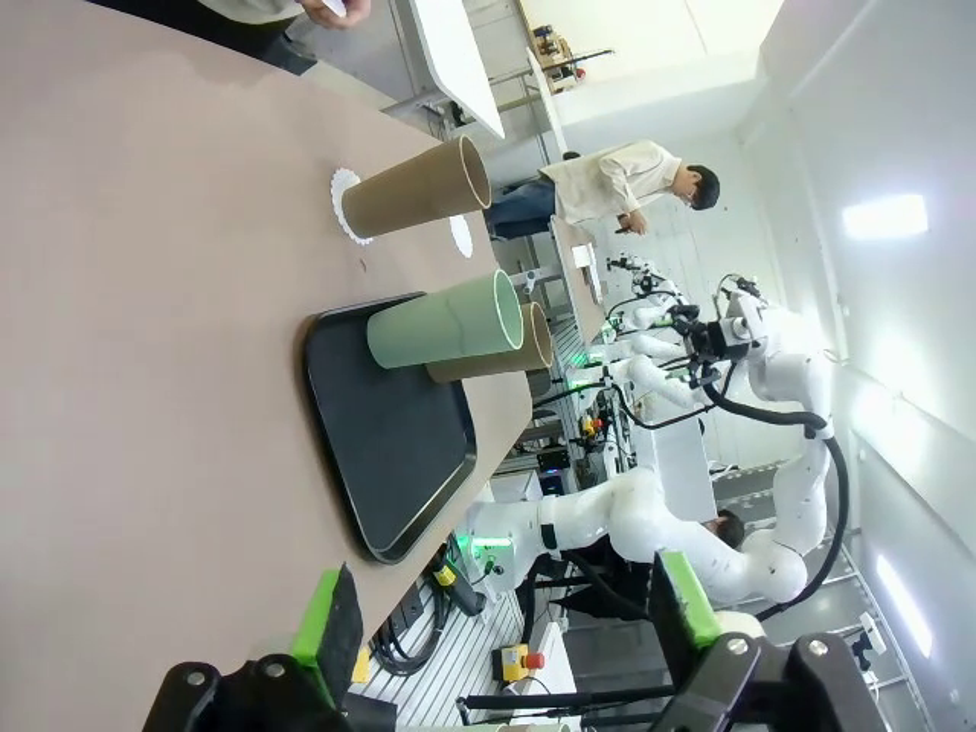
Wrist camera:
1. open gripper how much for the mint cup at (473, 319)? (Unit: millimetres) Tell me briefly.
Approximately 70 mm.
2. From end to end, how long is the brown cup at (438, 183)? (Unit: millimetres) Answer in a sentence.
I'd guess 169 mm.
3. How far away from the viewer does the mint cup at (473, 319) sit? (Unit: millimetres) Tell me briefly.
Roughly 548 mm.
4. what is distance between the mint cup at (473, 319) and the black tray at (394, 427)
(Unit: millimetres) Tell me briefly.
About 164 mm apart.
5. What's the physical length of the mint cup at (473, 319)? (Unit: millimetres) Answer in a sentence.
My estimate is 171 mm.
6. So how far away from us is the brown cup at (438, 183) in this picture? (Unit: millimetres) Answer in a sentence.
That's 559 mm.
